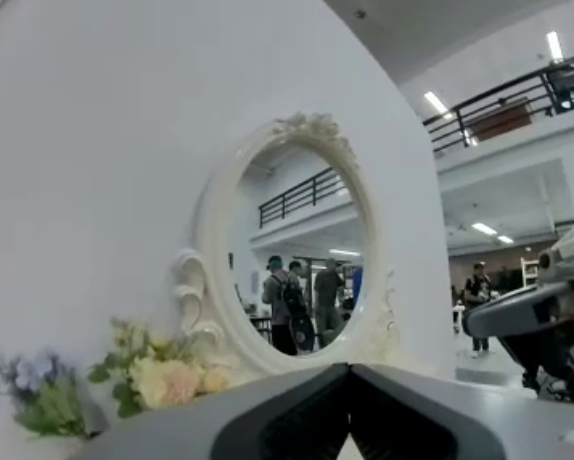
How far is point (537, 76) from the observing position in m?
1.824

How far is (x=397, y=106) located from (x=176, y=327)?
1.368 meters

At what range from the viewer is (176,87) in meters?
0.560

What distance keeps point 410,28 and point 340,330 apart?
4.760 meters

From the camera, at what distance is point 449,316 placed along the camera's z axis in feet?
3.281

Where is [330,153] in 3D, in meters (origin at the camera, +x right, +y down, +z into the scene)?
(0.130, -0.242, 0.742)

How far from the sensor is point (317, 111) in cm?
77.4

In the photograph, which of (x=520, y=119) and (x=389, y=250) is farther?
(x=520, y=119)

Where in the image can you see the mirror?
(291, 259)

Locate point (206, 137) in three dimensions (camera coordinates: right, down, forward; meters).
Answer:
(-0.196, -0.219, 0.576)

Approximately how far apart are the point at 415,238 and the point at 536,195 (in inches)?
145.57

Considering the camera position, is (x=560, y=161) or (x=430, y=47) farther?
(x=430, y=47)

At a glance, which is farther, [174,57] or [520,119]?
[520,119]

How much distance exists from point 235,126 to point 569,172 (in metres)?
3.170

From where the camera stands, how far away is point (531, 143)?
185.7 centimetres

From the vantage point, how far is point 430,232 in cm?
103.0

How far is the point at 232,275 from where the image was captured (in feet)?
1.641

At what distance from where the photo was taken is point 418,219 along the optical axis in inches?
38.89
